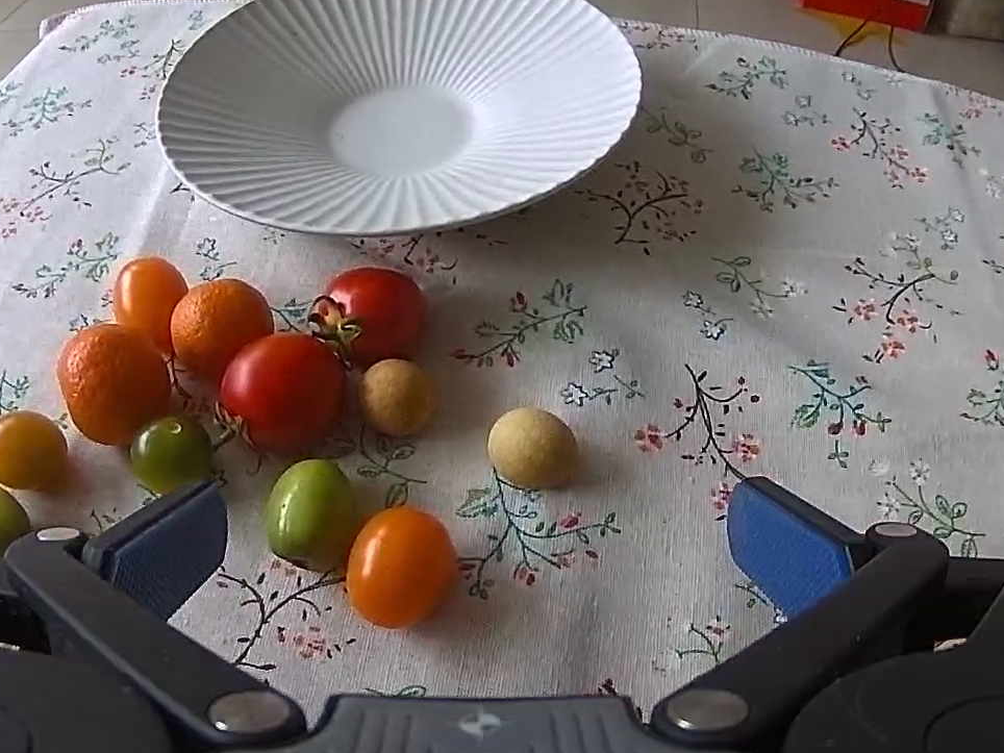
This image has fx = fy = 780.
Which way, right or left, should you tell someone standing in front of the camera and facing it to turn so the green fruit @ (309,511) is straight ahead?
Right.
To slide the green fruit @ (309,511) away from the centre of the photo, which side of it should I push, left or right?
Right.
